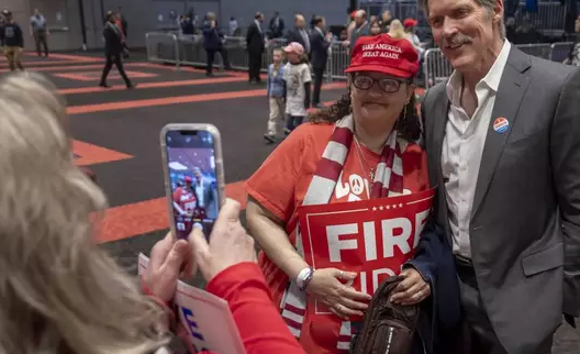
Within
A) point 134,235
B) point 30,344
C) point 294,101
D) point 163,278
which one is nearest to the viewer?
point 30,344

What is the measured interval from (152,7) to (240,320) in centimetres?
2846

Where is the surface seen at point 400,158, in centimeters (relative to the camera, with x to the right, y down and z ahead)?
(36, -6, 192)

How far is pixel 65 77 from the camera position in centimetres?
1616

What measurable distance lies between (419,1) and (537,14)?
1849 cm

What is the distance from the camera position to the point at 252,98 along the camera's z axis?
1268 centimetres

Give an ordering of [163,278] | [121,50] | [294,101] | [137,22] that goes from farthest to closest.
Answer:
[137,22] > [121,50] > [294,101] > [163,278]

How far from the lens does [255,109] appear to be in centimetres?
1130

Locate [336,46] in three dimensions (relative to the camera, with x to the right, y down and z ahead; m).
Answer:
(1.22, -3.39, 15.27)

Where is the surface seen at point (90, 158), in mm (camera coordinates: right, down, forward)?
(-2554, -232, 7473)

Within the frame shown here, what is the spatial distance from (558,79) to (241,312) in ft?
3.88

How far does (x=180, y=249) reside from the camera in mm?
1231

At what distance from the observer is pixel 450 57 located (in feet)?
6.02

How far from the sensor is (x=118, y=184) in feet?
21.0

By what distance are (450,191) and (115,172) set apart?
5.63 m

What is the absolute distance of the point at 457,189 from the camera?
1851mm

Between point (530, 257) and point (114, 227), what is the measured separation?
13.0 ft

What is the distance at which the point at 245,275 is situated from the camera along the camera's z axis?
1.13 metres

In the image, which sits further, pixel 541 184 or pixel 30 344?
pixel 541 184

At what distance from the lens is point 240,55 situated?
18.4 m

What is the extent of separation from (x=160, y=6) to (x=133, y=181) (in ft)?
76.2

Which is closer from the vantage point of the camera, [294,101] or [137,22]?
[294,101]

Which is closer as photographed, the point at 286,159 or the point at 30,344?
the point at 30,344
